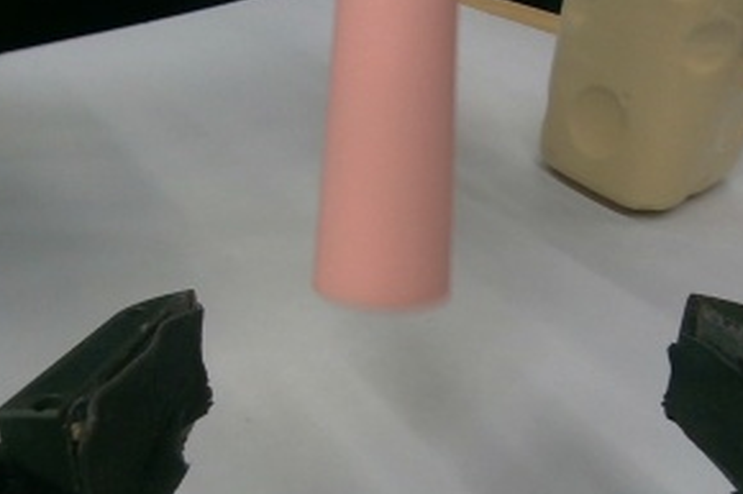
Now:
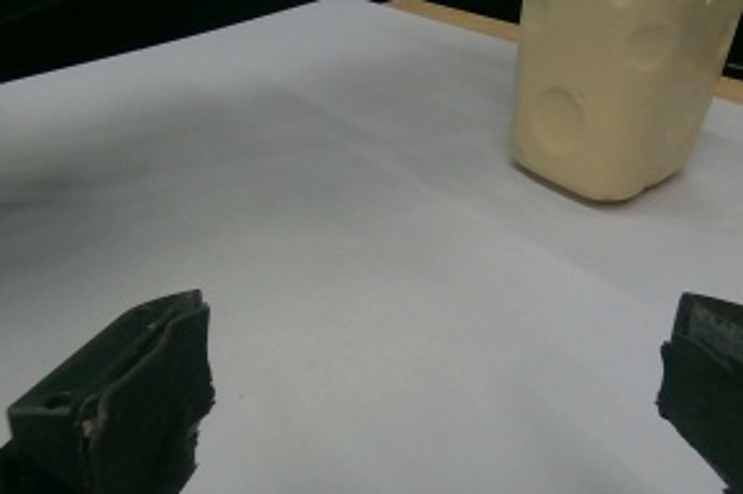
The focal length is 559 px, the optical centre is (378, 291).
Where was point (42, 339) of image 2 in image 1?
[36, 342]
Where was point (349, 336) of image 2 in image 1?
[369, 353]
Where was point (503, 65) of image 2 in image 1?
[529, 54]
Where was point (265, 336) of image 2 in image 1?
[277, 349]
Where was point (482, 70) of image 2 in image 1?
[508, 59]
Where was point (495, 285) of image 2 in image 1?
[526, 300]
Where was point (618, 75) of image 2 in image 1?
[671, 76]
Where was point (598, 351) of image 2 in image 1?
[638, 381]
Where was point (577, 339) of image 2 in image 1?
[616, 365]
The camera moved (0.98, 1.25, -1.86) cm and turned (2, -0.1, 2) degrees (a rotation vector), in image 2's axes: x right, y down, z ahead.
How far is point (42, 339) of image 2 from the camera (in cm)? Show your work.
Same point in image 1: (36, 342)
Lens distortion: small
Corrected for the turn = (36, 342) rotated by (-2, 0.1, -2) degrees = (38, 374)
Disparity in y = 374 - 339 = 35 px
Pixels from centre = 374 - 291 = 83 px
Depth = (focal length * move down - pixels from centre * move ahead) / disparity = (559 * 1.25 - 83 * (-1.86)) / 35 = (698.75 - (-154.38)) / 35 = 853.13 / 35 = 24.4 cm
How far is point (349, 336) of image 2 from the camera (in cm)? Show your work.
Same point in image 1: (369, 353)
Lens distortion: small
Corrected for the turn = (369, 353) rotated by (-2, 0.1, -2) degrees = (372, 373)
Disparity in y = 373 - 336 = 37 px
Pixels from centre = 373 - 291 = 82 px
Depth = (focal length * move down - pixels from centre * move ahead) / disparity = (559 * 1.25 - 82 * (-1.86)) / 37 = (698.75 - (-152.52)) / 37 = 851.27 / 37 = 23.0 cm
